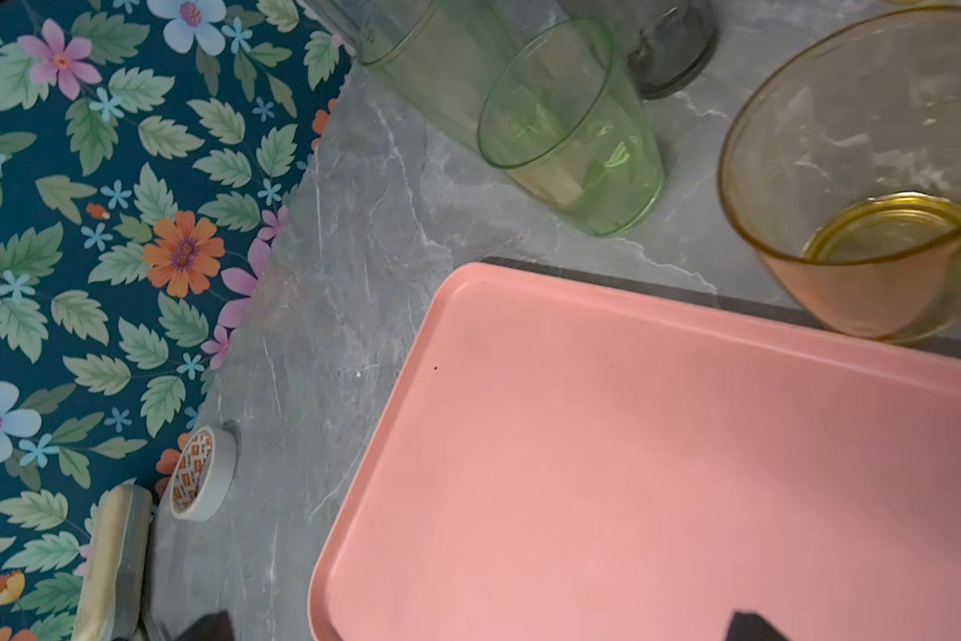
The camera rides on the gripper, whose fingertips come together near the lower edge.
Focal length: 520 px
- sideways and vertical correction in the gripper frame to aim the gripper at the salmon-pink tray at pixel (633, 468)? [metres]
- It's 0.083 metres to the right and 0.081 metres down.
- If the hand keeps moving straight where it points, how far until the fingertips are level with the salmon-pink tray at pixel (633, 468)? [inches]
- Around 5.7 inches forward.
